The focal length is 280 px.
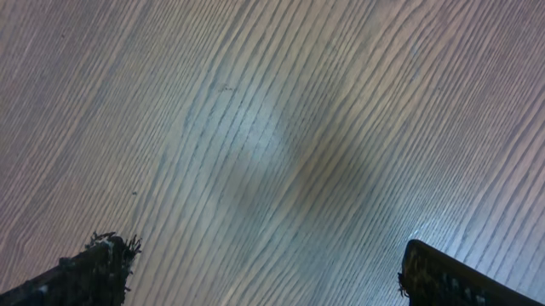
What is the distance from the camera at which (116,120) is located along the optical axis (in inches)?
10.72

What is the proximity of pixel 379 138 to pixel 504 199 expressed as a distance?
0.131 meters

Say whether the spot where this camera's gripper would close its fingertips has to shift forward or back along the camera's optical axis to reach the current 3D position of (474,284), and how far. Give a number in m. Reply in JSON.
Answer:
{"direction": "back", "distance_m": 0.030}

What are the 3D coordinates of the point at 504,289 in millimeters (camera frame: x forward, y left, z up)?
(63, -54, -32)

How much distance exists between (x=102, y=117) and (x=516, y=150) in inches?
15.73

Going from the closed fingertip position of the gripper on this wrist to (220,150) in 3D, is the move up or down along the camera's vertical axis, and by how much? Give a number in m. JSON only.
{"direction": "up", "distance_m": 0.037}

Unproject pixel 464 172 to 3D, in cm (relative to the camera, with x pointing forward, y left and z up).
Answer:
(25.9, -18.4, -2.0)

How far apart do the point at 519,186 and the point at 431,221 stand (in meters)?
0.088

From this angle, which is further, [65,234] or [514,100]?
[65,234]

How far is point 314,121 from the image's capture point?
264 mm

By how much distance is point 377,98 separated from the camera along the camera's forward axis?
26.1 cm

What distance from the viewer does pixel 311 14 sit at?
10.33 inches

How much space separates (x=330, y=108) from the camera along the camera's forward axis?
26.3 centimetres

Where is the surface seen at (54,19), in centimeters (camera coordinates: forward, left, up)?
(27.3, 21.4, 13.3)

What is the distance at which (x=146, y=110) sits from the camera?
0.271 metres

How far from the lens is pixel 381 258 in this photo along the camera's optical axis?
26.4cm

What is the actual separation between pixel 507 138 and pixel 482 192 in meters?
0.056

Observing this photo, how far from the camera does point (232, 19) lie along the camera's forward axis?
265mm

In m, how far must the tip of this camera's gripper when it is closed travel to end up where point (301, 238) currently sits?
0.182

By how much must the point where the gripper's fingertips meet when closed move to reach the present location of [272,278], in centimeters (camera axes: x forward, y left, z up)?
(17.4, -0.2, -8.9)

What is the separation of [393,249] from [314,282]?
0.083 m

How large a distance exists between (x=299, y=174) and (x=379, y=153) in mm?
79

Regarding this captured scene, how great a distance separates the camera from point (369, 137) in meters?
0.262
